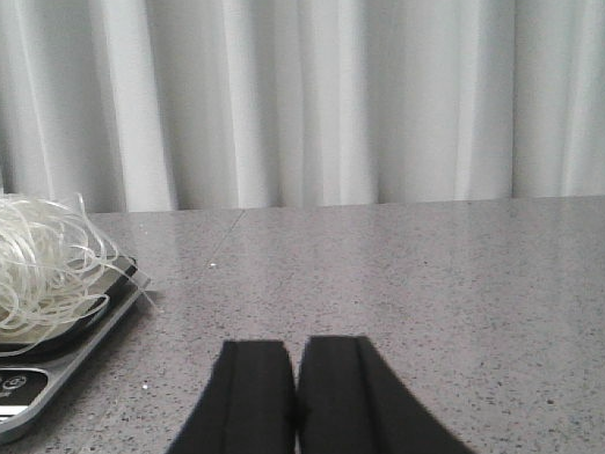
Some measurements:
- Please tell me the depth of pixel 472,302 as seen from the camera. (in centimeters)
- Roughly 42.6 cm
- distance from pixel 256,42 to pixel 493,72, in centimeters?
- Roughly 27.5 cm
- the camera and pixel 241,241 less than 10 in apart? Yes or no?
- No
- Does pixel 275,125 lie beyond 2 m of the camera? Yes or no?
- No
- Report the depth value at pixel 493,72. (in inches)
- Roughly 26.1 in
